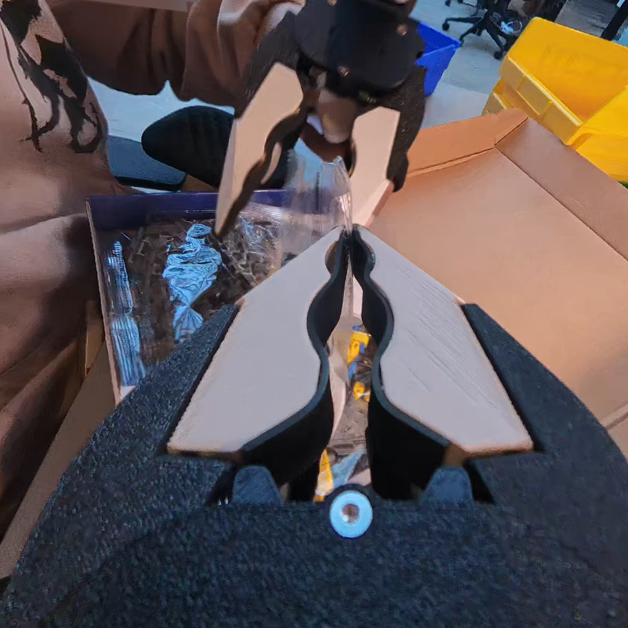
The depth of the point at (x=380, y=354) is 3 in.
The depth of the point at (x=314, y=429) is 3 in.
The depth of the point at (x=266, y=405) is 3 in.
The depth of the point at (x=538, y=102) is 17 in.
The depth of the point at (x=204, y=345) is 3 in.
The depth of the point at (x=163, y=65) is 14 in.
